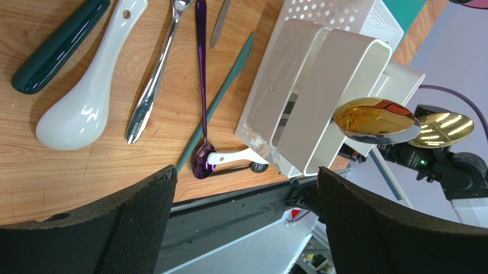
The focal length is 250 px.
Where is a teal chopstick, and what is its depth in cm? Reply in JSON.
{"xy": [220, 97], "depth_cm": 28.9}
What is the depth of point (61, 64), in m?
0.165
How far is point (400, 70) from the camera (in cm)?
30.9
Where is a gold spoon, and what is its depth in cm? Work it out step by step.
Pixel: (375, 120)
Edge pixels: (376, 97), (376, 144)
Size in the image = 144 - 97 = 47 px
Actual size ≈ 3.6 cm
Distance from the camera = focal length * actual size / size in the image = 250 * 3.6 / 47 = 19.1 cm
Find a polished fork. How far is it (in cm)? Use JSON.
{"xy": [151, 91], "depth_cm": 22.5}
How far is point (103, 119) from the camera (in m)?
0.198
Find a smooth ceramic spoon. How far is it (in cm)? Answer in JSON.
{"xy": [86, 108], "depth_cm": 18.4}
